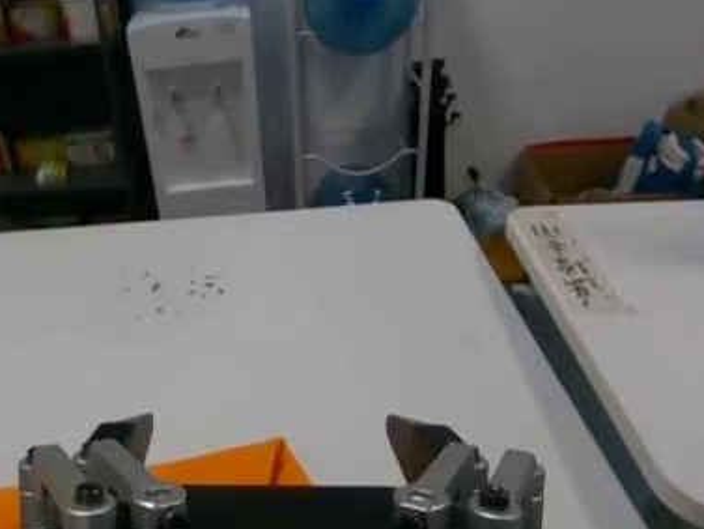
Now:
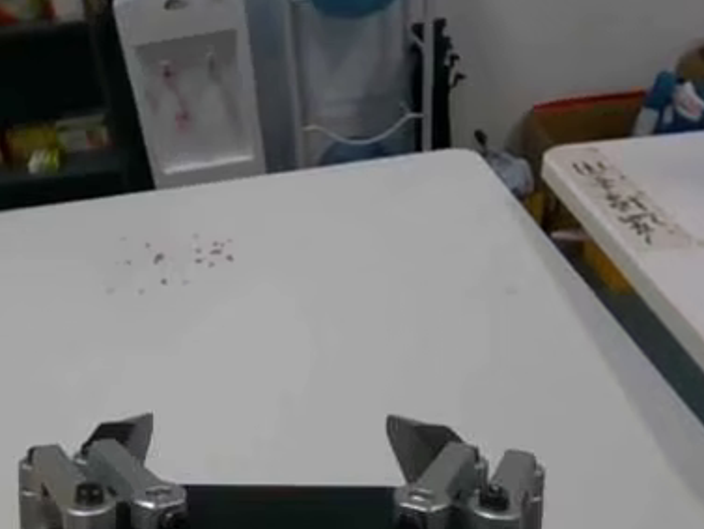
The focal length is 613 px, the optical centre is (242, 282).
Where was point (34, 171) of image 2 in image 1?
[41, 181]
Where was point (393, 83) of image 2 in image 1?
[391, 116]
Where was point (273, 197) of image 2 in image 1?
[264, 235]
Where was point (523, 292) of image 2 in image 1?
[477, 341]
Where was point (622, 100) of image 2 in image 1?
[613, 145]
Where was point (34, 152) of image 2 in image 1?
[43, 163]
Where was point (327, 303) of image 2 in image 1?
[304, 340]
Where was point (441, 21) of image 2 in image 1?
[440, 61]
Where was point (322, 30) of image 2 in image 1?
[325, 64]
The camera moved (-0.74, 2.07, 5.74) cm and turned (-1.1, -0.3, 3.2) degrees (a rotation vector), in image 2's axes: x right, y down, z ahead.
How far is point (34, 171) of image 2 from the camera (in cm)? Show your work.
Match in image 1: (41, 181)
Lens distortion: small
With the camera's turn undone = (41, 181) rotated by (1.1, 0.3, -3.2) degrees = (38, 180)
Disparity in y = 180 - 171 = 9 px, too small to triangulate
Depth by eye ≈ 170.1 cm
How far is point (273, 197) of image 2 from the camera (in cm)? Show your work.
Match in image 1: (264, 235)
Lens distortion: small
With the camera's turn undone = (264, 235) rotated by (1.1, 0.3, -3.2) degrees = (264, 222)
Disparity in y = 222 - 197 = 25 px
Pixels from centre = 222 - 282 = -60 px
Depth = (focal length * move down - pixels from centre * move ahead) / disparity = (613 * 2.07 - (-60) * 5.74) / 25 = (1268.91 - (-344.4)) / 25 = 1613.31 / 25 = 64.5 cm
